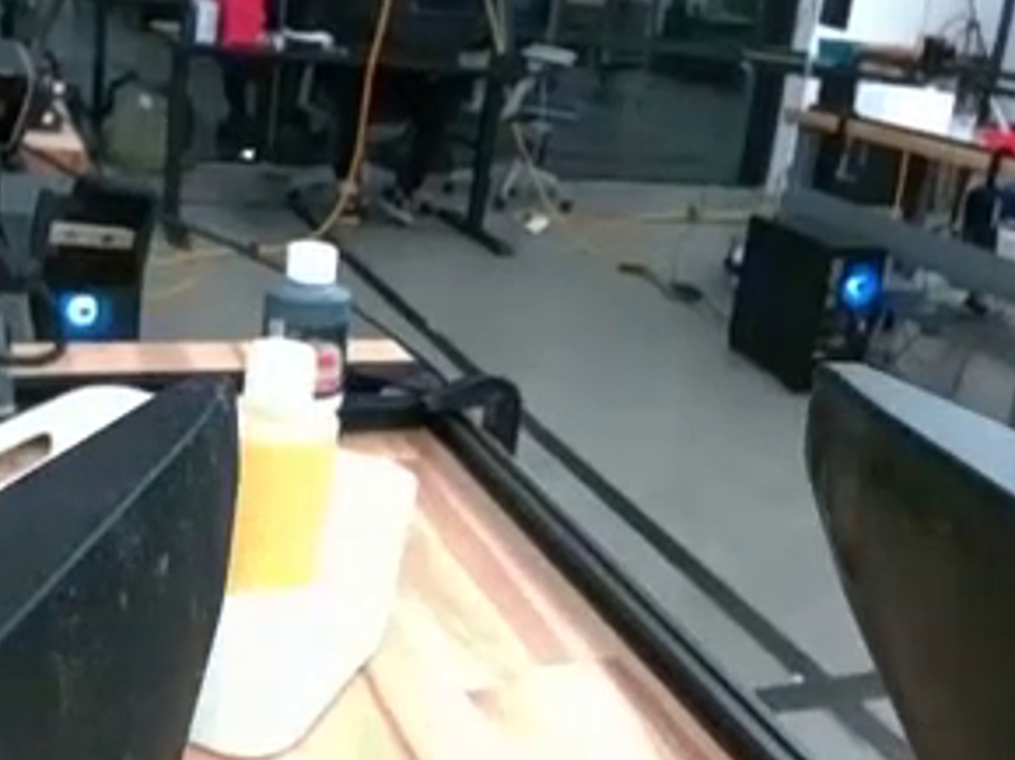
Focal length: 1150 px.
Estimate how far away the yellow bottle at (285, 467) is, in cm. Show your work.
Physical size ≈ 9.6 cm
Edge pixels: (278, 589), (293, 341)
Apparent size = √((293 − 278)² + (589 − 341)²) = 248 px
Distance from the camera = focal length × physical size ÷ apparent size = 1150 × 9.6 ÷ 248 = 44.5 cm
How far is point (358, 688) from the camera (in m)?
0.52
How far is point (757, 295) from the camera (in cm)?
378.2
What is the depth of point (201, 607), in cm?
9.2
